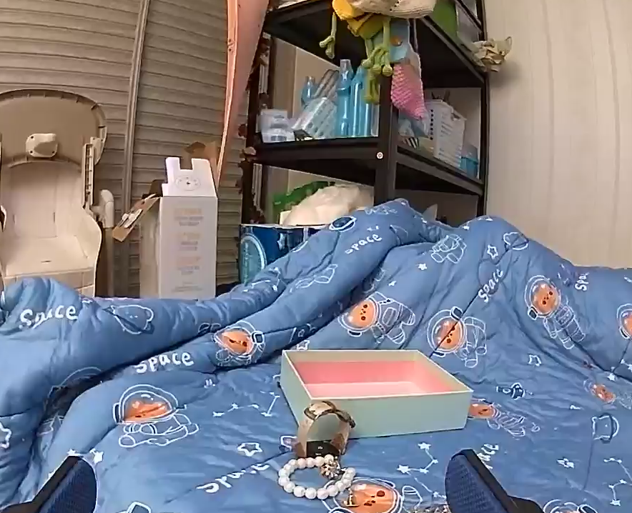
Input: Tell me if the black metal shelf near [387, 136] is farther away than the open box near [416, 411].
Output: yes
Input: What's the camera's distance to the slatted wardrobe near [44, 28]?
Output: 126.2cm
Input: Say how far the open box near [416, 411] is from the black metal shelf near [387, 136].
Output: 72.7cm
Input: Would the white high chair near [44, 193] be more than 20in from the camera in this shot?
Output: yes
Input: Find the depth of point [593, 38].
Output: 130.0cm
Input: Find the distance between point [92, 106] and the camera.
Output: 139.1cm
